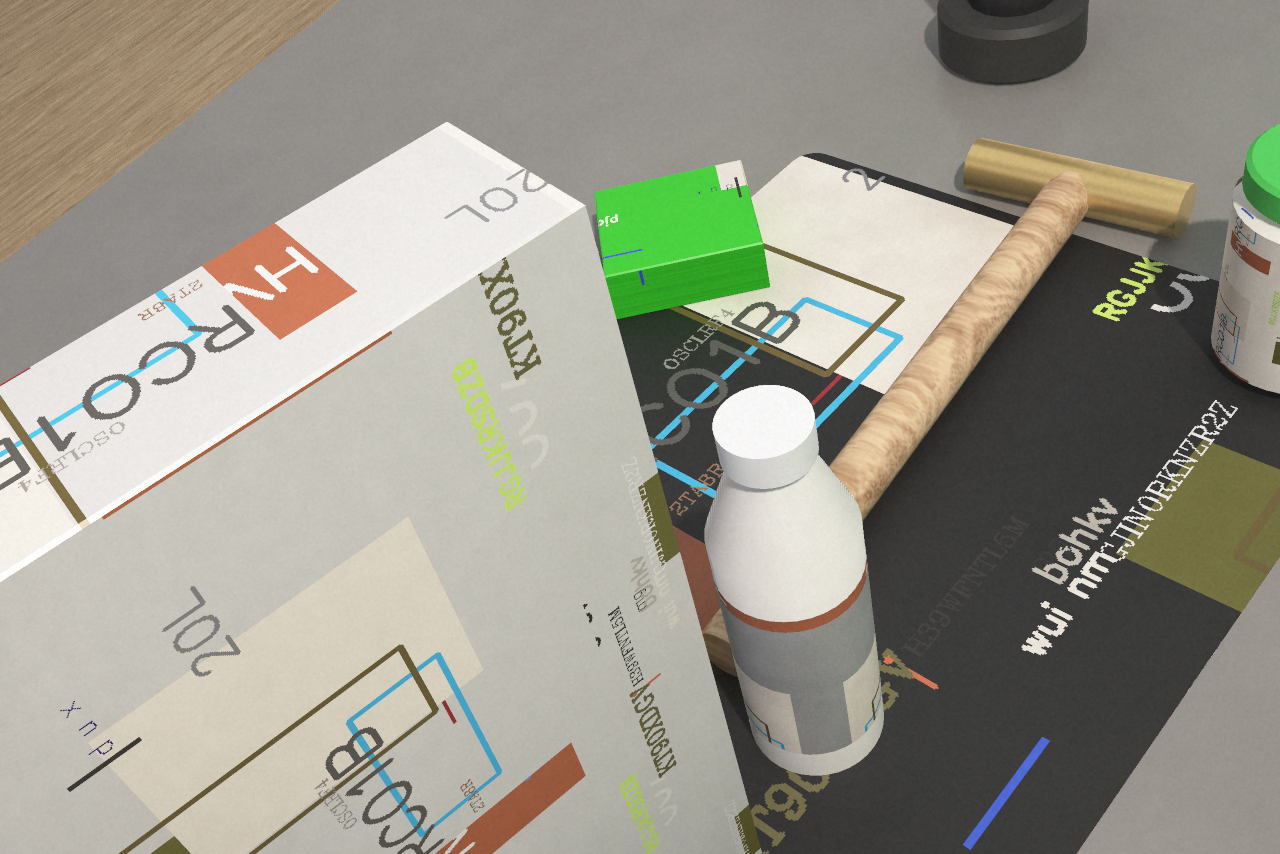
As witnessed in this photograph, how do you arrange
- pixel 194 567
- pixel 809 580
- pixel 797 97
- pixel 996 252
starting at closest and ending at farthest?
pixel 194 567 → pixel 809 580 → pixel 996 252 → pixel 797 97

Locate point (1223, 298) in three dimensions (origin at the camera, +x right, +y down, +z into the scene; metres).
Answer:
(0.246, -0.054, 0.554)

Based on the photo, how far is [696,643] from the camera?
0.37 metres

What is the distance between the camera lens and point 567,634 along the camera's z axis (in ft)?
1.08

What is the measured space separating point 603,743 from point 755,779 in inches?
5.40

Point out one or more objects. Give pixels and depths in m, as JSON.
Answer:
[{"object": "bottle", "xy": [793, 586], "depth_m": 0.399}, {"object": "box", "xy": [680, 240], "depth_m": 0.667}]

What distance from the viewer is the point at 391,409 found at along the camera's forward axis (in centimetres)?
25.7

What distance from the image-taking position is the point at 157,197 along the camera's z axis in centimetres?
85.5

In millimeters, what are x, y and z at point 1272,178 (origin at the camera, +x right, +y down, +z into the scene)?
(242, -95, 502)

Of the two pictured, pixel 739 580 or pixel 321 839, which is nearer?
pixel 321 839

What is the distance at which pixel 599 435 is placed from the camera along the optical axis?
300 millimetres

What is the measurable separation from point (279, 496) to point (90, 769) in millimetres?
64

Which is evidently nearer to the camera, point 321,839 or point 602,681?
point 321,839

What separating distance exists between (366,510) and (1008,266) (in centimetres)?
42.4

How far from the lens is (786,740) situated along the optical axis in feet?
1.53

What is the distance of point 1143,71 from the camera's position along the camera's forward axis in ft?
2.44

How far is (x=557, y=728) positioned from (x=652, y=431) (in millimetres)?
284

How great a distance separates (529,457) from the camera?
0.29 m
